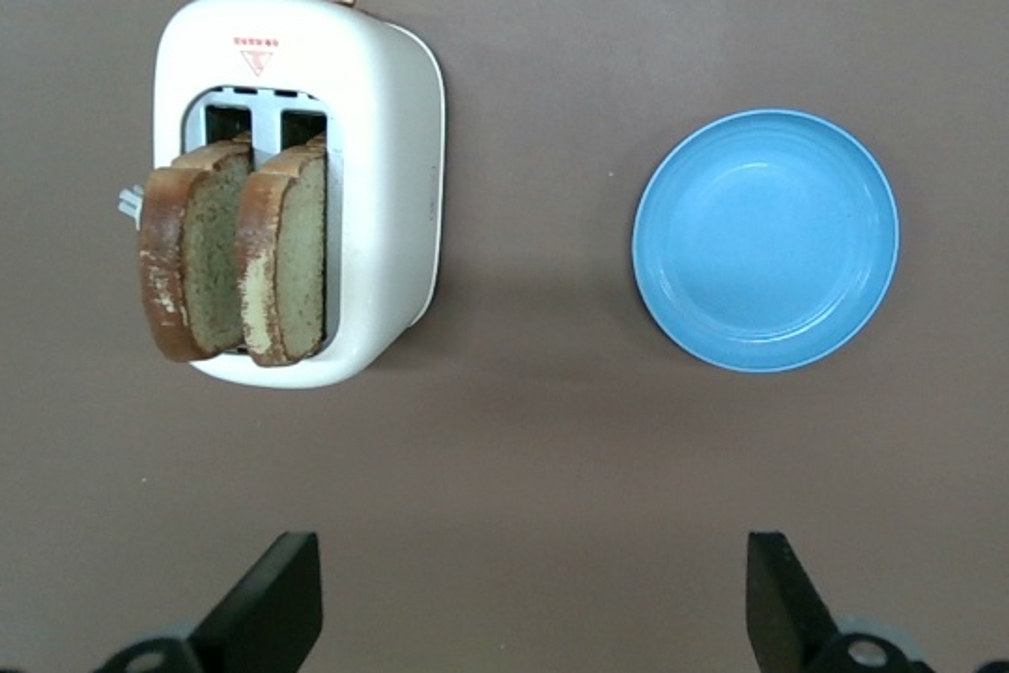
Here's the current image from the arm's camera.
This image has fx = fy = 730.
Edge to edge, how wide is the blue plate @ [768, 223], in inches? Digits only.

7.7

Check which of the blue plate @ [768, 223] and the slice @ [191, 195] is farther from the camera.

blue plate

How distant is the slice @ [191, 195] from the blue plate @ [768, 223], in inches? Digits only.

15.4

